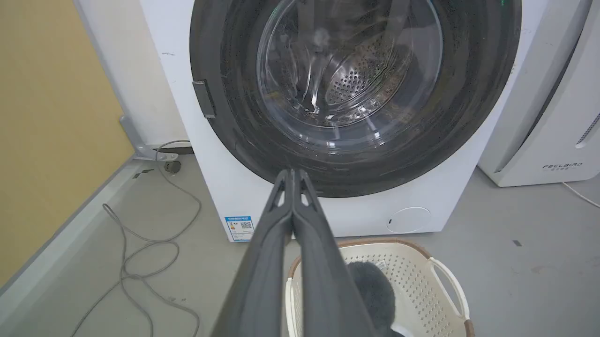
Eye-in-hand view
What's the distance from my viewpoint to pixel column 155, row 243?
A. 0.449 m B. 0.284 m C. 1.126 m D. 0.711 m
D
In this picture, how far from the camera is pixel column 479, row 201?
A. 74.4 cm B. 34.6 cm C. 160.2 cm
A
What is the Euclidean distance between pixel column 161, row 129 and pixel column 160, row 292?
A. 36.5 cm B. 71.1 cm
B
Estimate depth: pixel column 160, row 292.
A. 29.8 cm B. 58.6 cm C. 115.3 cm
B
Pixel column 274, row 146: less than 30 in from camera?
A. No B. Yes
B
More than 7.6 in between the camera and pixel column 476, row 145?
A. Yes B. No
A
